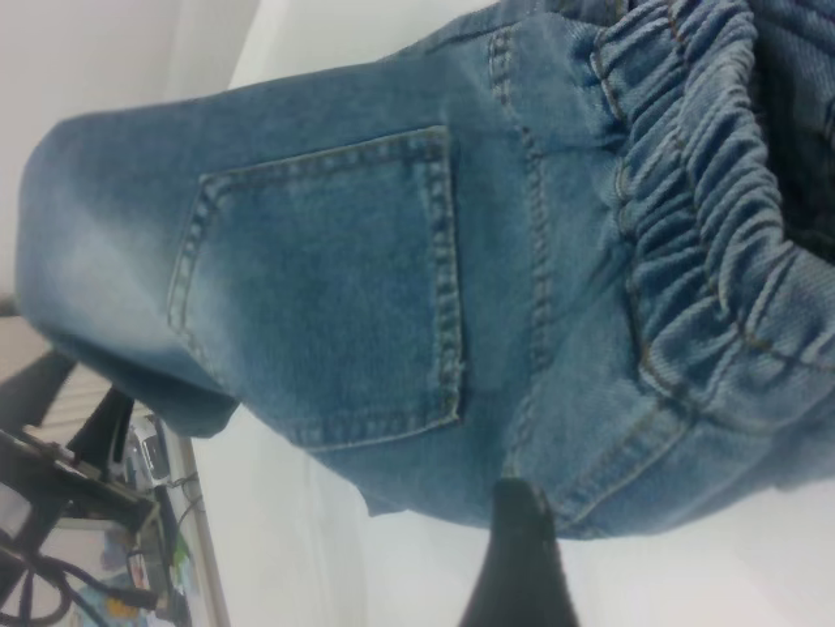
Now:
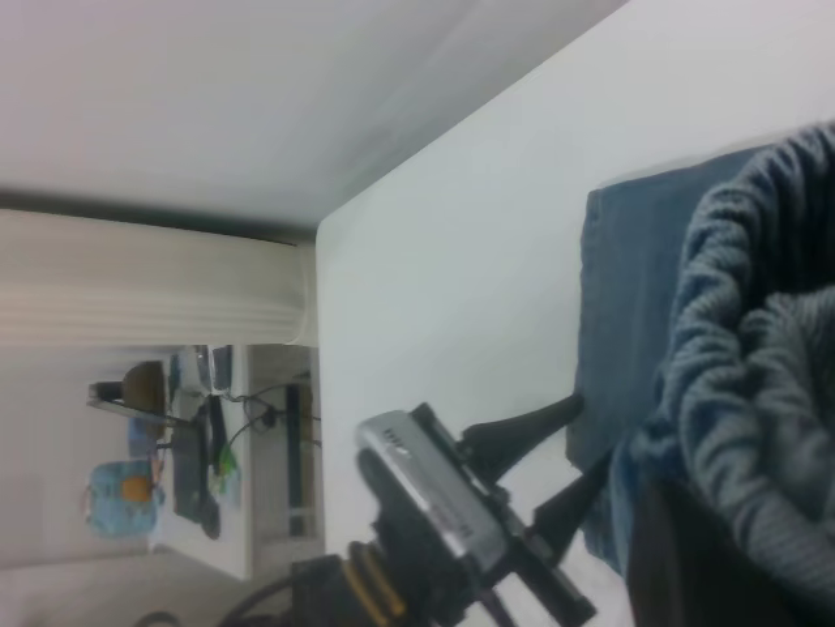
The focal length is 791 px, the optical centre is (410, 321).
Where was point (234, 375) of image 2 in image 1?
[170, 460]
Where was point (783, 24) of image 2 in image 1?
out of view
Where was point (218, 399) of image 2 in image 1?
[164, 489]
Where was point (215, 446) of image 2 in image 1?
[167, 538]
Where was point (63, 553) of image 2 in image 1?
out of view
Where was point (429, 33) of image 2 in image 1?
[144, 54]
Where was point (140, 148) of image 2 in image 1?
out of view
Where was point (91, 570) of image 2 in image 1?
out of view
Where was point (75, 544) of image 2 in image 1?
out of view
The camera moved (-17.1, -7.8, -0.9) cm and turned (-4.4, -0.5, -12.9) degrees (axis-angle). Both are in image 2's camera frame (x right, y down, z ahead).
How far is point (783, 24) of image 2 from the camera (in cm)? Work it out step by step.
In image 1: out of view, so can't triangulate
Depth by eye ≈ 42.0 cm
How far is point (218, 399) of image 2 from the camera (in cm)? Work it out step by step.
In image 1: (164, 489)
Lens distortion: small
Corrected for the turn = (164, 489) rotated by (4.4, 0.5, 12.9) degrees = (150, 369)
Shift in x = 150 − 218 = -68 px
Pixels from centre = 150 − 410 = -260 px
Depth = (focal length × move right − pixels from centre × move ahead) / shift = (791 × (-17.1) − (-260) × (-0.9)) / (-68) = (-13526.1 − 234) / (-68) = -13760.1 / (-68) = 202.4 cm
